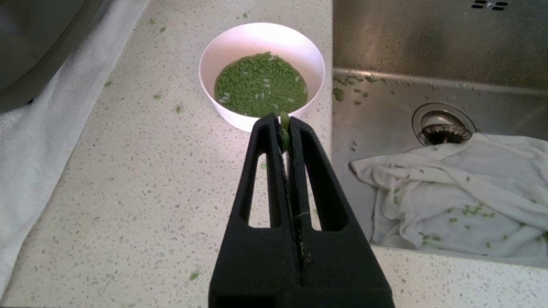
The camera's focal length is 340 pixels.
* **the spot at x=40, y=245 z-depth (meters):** 0.29
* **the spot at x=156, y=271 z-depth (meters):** 0.29
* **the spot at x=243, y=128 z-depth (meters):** 0.35
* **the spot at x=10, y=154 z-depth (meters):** 0.33
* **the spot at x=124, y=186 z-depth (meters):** 0.33
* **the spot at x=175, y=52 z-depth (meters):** 0.41
